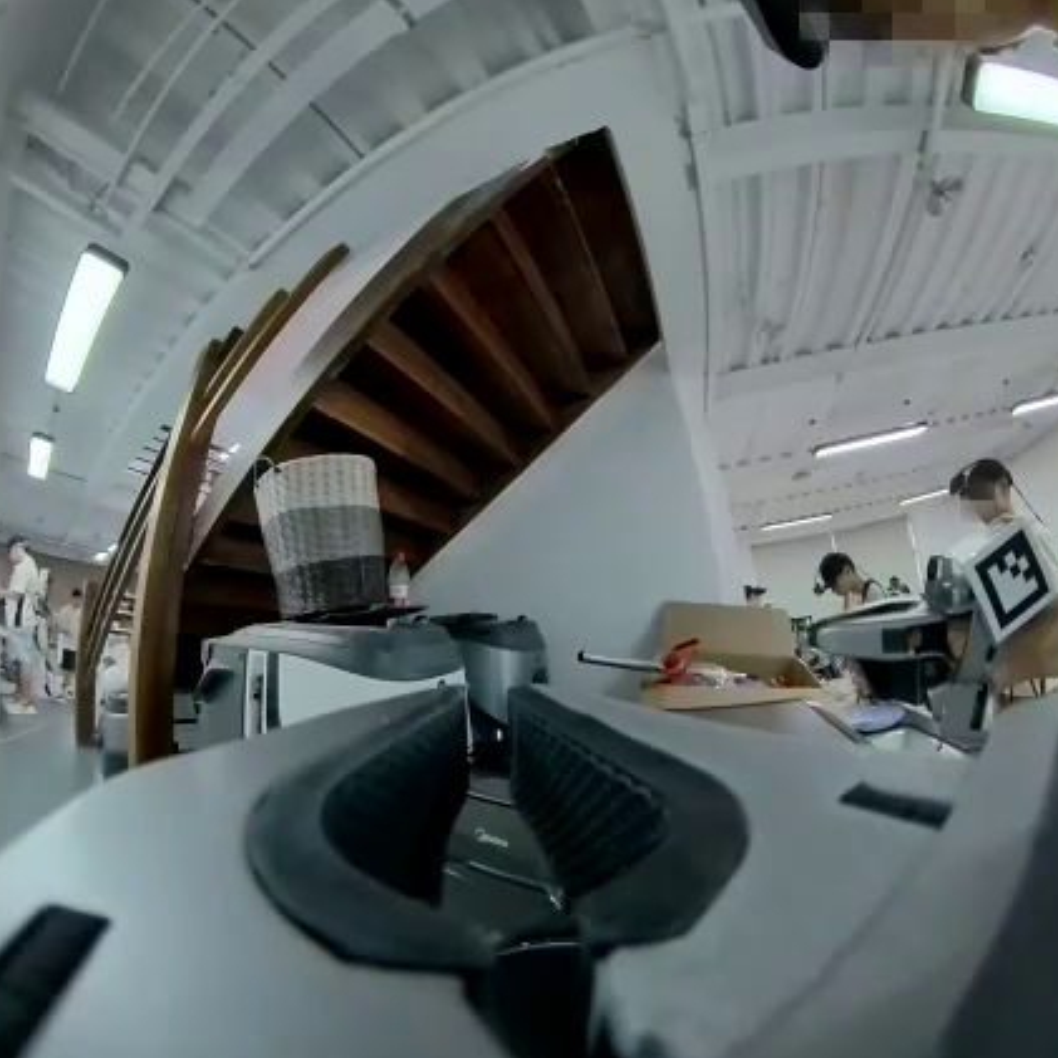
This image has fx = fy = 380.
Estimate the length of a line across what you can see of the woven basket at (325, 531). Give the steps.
Physical size ≈ 33.0 cm
Opposite edges: (265, 542), (380, 527)
Apparent size = √((380 - 265)² + (542 - 527)²) = 116 px
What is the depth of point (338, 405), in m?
1.251
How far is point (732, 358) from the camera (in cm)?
222.2
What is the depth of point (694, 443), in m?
1.848
